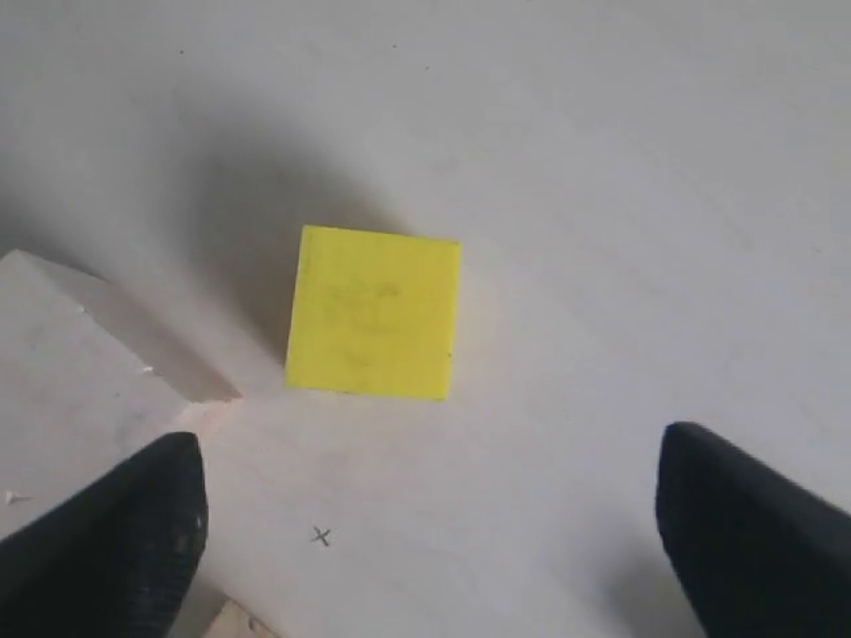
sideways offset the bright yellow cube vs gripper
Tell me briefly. It's 0.7 inches to the left.
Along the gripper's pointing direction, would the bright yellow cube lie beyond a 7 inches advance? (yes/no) no
